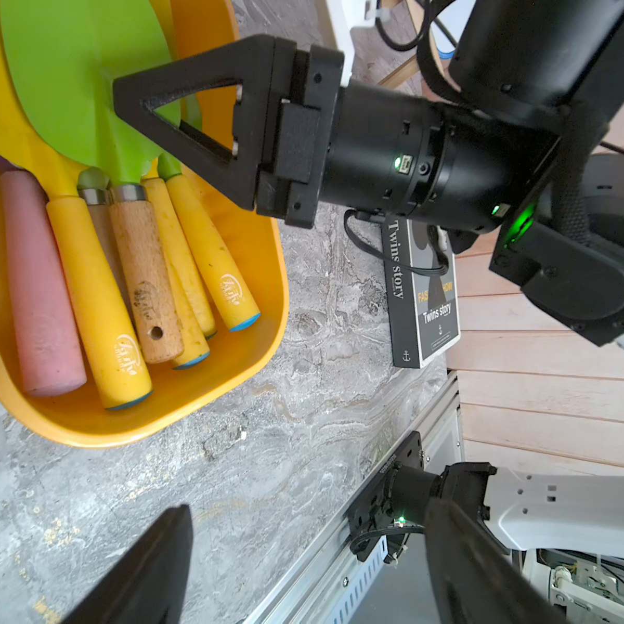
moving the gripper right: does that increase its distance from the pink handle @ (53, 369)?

yes

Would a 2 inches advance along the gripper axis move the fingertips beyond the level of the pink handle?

no

